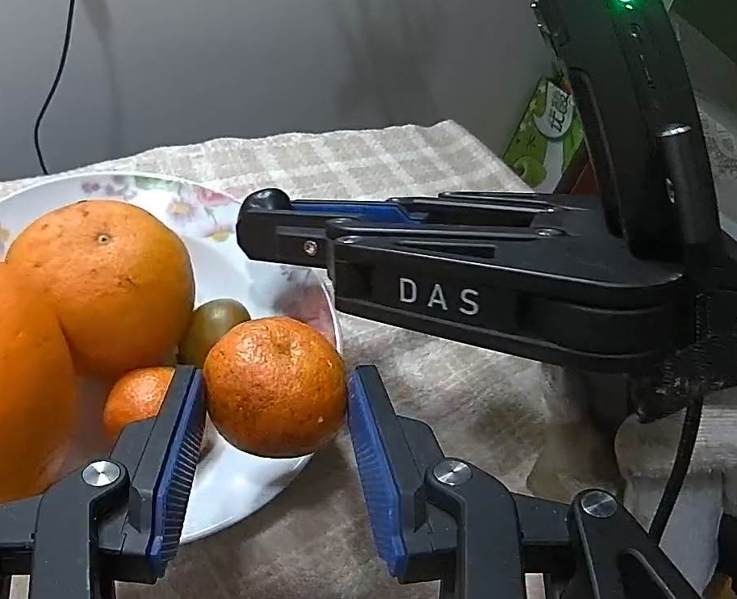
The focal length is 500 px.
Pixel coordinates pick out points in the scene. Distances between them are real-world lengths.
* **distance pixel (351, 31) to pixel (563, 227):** 44.3 centimeters
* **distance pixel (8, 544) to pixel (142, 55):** 42.6 centimeters
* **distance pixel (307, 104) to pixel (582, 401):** 47.5 centimeters
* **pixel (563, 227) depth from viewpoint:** 12.9 centimeters
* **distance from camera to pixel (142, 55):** 36.6 centimeters
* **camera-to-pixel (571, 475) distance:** 14.6 centimeters
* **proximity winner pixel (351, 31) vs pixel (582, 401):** Pixel (582, 401)
